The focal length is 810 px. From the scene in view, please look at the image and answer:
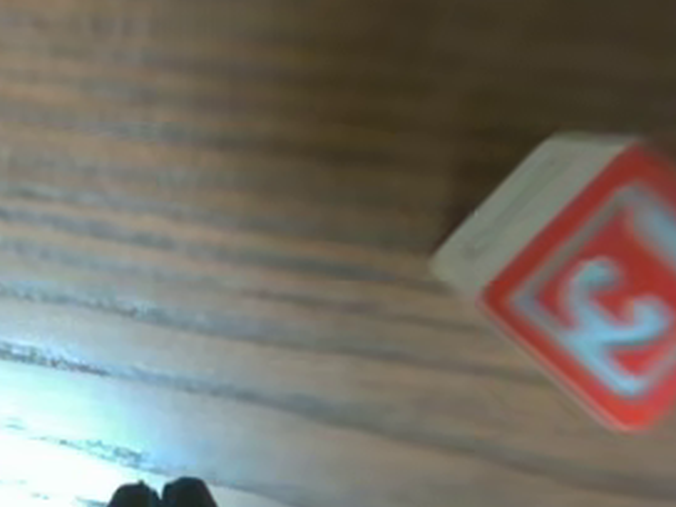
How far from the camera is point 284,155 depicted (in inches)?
5.60

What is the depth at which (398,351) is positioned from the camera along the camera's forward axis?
0.492 feet

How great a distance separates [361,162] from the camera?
0.14 m

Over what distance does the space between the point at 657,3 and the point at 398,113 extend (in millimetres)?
44

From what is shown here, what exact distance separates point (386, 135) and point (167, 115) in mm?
38

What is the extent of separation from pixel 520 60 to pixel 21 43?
8.5 cm

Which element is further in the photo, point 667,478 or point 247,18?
point 667,478

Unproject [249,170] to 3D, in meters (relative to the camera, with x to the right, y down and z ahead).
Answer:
(-0.016, -0.015, 0.142)

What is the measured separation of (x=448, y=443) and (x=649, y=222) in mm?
56

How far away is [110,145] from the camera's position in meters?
0.14

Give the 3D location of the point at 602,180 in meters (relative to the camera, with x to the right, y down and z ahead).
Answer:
(0.034, -0.010, 0.117)

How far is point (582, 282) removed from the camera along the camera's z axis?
119 mm

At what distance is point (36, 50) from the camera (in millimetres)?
135

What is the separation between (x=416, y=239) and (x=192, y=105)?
45 millimetres

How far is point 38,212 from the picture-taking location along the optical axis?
14.0 centimetres

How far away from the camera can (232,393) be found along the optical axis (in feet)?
0.49

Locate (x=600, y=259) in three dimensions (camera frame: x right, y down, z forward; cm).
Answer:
(3.4, 0.1, 11.9)

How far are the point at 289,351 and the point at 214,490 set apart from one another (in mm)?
31

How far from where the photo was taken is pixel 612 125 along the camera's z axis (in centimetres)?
14.7
